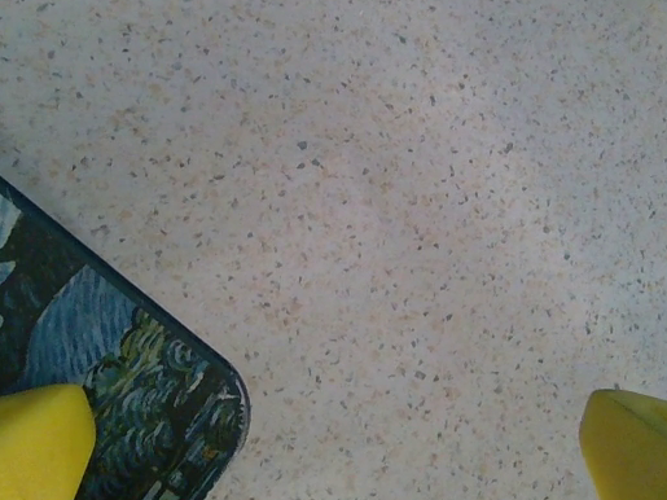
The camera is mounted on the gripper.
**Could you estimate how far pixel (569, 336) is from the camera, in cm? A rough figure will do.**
Roughly 24 centimetres.

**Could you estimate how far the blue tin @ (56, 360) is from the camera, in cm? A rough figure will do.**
Roughly 9 centimetres.

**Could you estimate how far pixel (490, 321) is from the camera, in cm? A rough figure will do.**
Roughly 23 centimetres.

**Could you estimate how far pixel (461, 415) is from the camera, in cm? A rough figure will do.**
Roughly 21 centimetres.

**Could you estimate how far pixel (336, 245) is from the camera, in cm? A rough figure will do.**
Roughly 20 centimetres.

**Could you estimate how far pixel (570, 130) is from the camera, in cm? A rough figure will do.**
Roughly 27 centimetres.

